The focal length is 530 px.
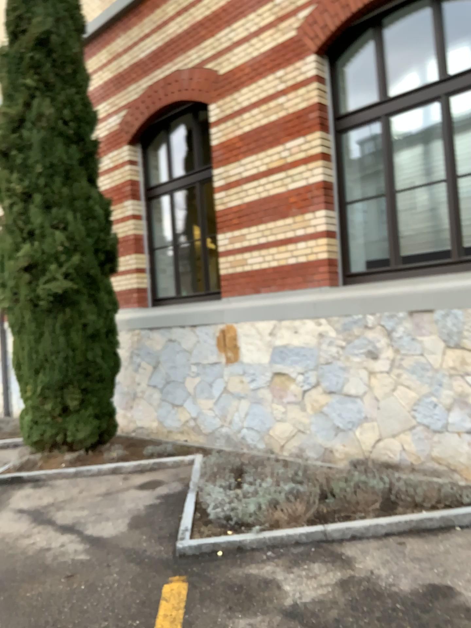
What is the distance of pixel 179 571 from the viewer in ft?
10.7

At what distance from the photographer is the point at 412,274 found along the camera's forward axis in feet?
16.4

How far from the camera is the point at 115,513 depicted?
445 centimetres

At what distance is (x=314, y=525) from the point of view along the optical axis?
3.66 m

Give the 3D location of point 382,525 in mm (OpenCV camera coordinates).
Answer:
(999, 1468, 3564)

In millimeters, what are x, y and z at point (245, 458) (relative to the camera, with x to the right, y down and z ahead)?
(97, 1347, 4699)

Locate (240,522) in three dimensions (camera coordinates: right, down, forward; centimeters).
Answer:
(4, 151, 369)

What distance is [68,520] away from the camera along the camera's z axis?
4.39 metres

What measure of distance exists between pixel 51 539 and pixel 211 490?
125 cm

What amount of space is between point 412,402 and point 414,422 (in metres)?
0.17

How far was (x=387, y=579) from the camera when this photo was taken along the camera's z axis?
2953mm

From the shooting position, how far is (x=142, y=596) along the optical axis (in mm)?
3031

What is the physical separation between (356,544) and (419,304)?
208 cm

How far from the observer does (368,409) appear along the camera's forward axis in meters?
4.87

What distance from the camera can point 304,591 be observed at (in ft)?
9.60
